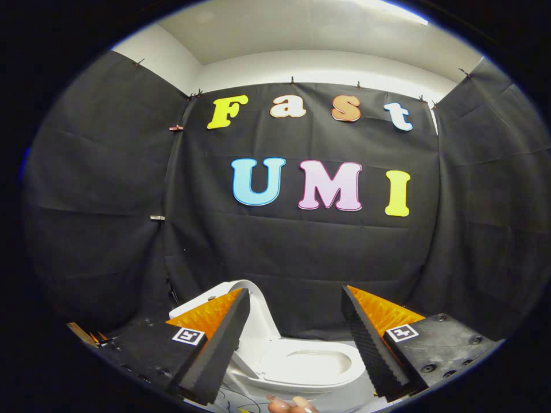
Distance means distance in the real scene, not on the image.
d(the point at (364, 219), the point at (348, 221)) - 9.2 cm
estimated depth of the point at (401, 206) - 92.9 cm
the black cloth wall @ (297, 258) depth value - 98.6 cm
